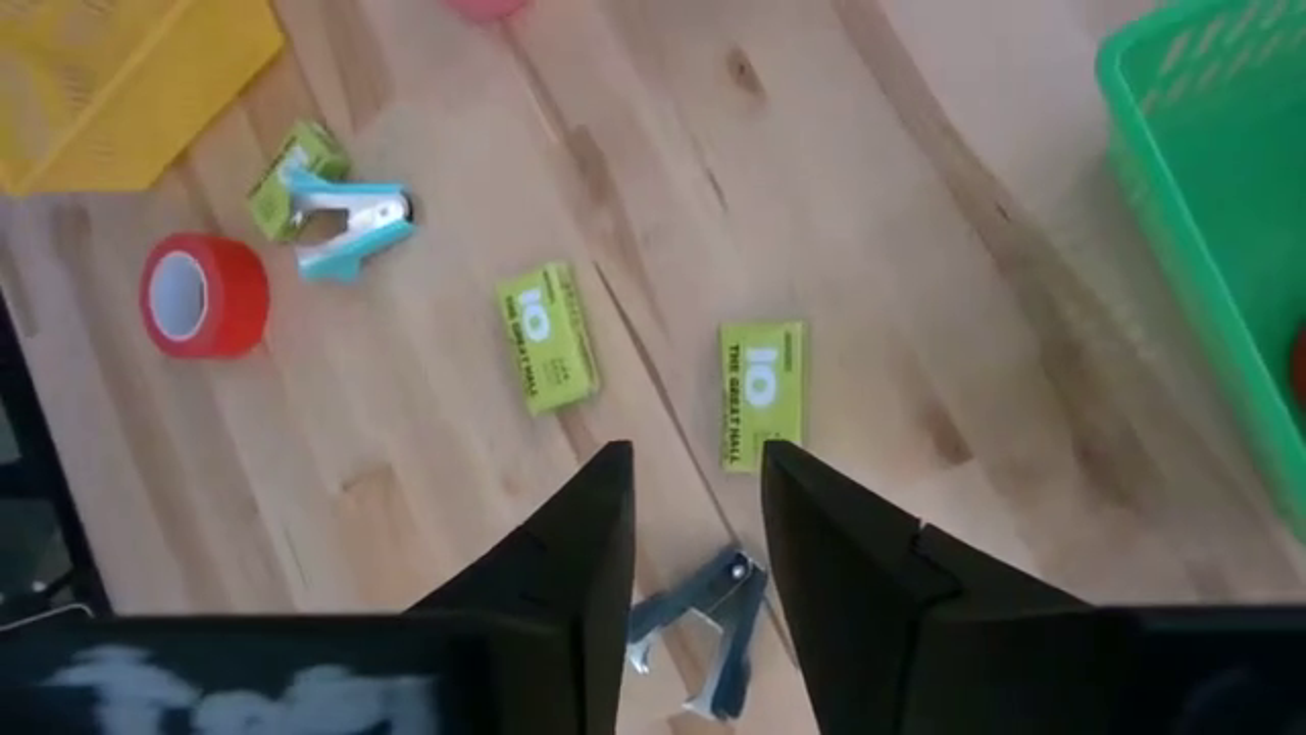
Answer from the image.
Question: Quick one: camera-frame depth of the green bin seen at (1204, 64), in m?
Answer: approx. 0.164 metres

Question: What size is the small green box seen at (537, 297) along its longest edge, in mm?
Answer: approx. 52 millimetres

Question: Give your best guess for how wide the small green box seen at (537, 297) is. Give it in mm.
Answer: approx. 29 millimetres

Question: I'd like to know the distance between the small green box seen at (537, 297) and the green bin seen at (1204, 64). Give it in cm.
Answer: approx. 21.0 centimetres

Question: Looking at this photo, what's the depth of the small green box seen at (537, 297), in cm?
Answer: approx. 25.8 centimetres

